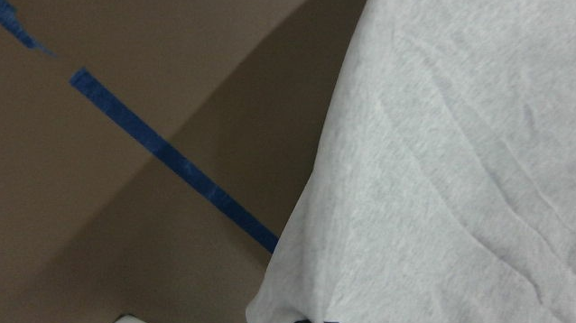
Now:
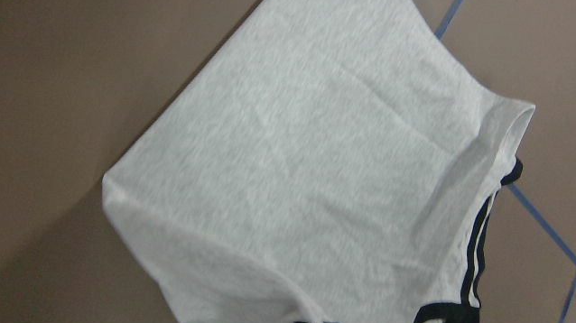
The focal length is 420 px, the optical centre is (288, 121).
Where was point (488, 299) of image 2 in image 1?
out of view
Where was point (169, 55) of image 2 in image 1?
out of view
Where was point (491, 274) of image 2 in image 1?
out of view
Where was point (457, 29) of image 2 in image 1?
out of view
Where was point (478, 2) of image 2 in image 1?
out of view
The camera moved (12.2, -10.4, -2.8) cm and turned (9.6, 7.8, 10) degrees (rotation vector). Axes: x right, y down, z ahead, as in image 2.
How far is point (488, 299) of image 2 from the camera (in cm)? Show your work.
Same point in image 1: out of view, so can't triangulate
Depth by eye ≈ 47.3 cm
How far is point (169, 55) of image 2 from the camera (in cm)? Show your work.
Same point in image 1: out of view, so can't triangulate
Depth by eye ≈ 32.4 cm
